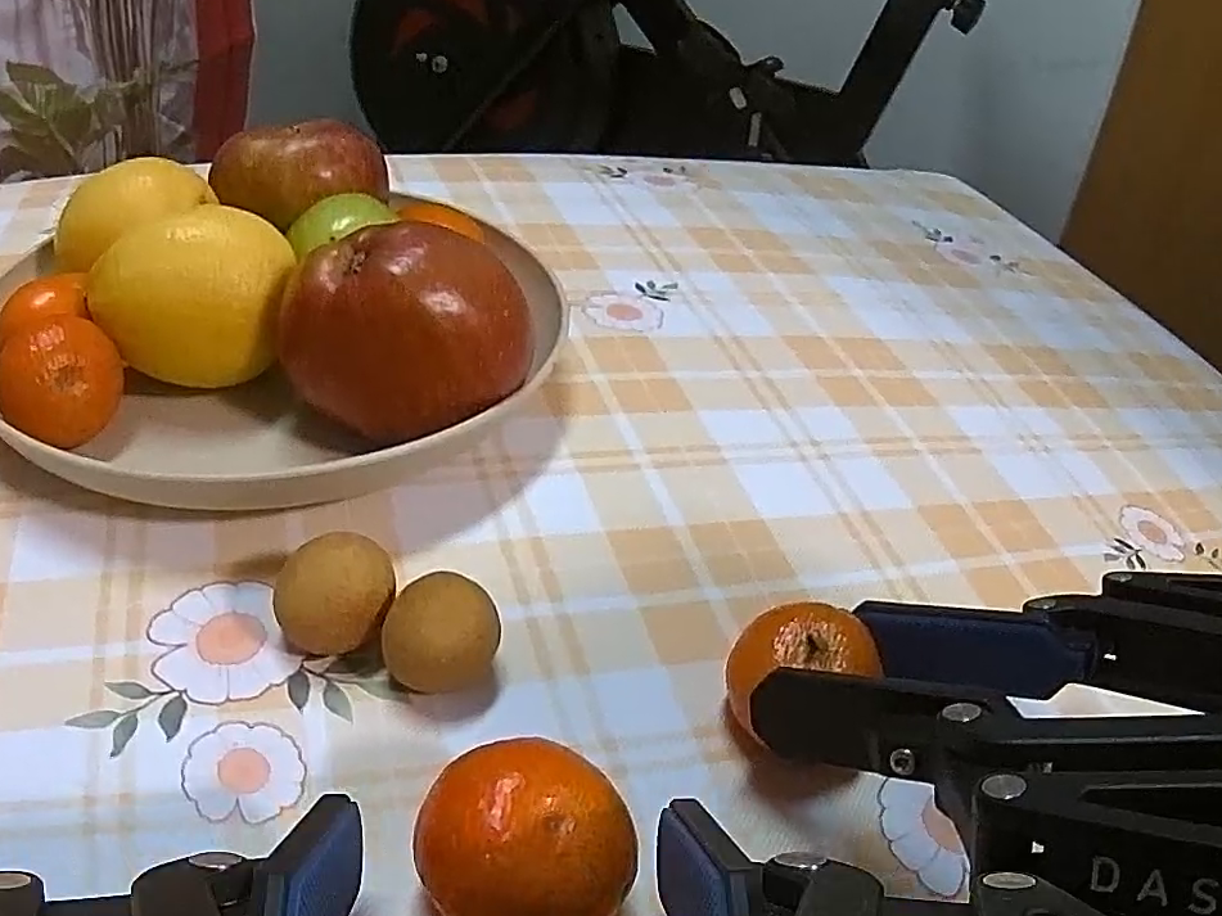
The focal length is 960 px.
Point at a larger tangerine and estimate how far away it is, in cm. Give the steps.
Position in the image: (524, 838)
Edges: (419, 880), (629, 810)
Size in the image = sqrt((629 - 419)^2 + (880 - 810)^2) = 221 px
Real size ≈ 3.9 cm
Depth = focal length * real size / size in the image = 960 * 3.9 / 221 = 16.9 cm
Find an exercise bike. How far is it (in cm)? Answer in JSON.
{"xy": [653, 30], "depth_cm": 112.2}
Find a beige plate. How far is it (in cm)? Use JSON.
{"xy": [216, 481], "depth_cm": 22.4}
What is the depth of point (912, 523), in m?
0.283
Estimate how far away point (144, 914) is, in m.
0.090
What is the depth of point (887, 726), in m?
0.169
